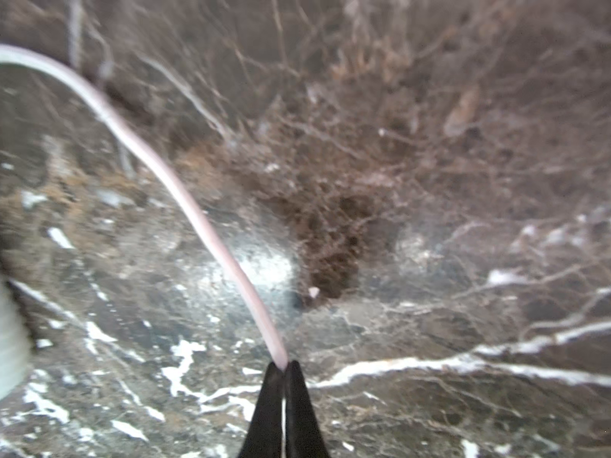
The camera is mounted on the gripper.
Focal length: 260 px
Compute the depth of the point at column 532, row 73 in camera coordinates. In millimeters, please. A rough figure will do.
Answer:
73
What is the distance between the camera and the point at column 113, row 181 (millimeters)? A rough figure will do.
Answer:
98
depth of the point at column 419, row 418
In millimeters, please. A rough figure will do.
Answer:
131
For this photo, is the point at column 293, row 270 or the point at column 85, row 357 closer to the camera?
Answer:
point at column 293, row 270
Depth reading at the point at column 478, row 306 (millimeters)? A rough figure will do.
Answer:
102
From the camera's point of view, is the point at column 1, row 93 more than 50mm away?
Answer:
Yes
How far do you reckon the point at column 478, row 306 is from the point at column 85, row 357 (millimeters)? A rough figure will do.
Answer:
211
